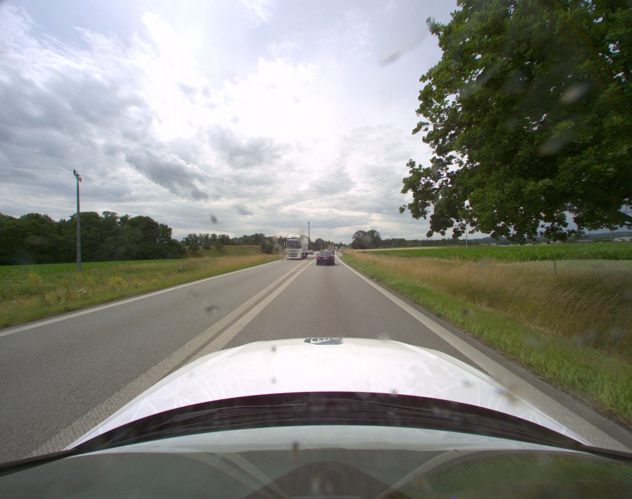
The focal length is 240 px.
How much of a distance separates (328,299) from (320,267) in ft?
41.9

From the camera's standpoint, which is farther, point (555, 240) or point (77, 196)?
point (77, 196)

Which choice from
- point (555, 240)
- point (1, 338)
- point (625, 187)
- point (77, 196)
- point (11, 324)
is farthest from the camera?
point (77, 196)

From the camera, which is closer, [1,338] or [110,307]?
[1,338]

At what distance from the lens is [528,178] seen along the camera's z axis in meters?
4.45

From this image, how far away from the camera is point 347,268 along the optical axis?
1863 cm

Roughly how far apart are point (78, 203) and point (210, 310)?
34523 millimetres

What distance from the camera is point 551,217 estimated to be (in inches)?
394

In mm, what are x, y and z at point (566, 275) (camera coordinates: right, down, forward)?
(10496, 1162, 10081)

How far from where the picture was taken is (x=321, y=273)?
47.9ft

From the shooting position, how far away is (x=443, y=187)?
25.5 feet

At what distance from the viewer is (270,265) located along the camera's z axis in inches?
913

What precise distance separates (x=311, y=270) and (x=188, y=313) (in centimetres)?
1196

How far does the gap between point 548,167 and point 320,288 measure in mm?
6952

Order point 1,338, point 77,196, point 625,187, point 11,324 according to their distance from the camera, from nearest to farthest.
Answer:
point 1,338 < point 11,324 < point 625,187 < point 77,196

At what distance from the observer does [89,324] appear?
16.5ft

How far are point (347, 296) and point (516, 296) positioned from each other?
4.57 metres

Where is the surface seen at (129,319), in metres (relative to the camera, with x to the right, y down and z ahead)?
(-4.30, 1.58, 5.33)

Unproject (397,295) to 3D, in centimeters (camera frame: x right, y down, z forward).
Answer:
(244, 151, 754)

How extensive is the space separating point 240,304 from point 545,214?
41.5ft

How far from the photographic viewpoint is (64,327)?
4.81m

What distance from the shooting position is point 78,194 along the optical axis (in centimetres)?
2797
